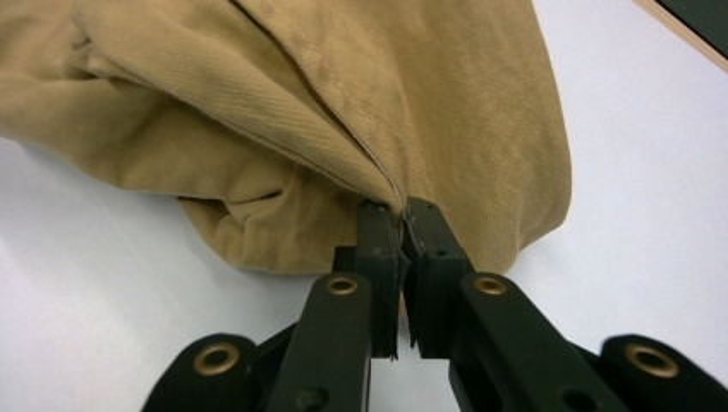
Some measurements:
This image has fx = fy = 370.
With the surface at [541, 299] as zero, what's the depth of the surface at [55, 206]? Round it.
-4 cm

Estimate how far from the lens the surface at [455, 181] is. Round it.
11 cm

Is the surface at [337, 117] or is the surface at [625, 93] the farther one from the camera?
the surface at [625, 93]

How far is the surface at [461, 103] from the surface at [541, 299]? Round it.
9 cm

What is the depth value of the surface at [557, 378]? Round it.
5 cm

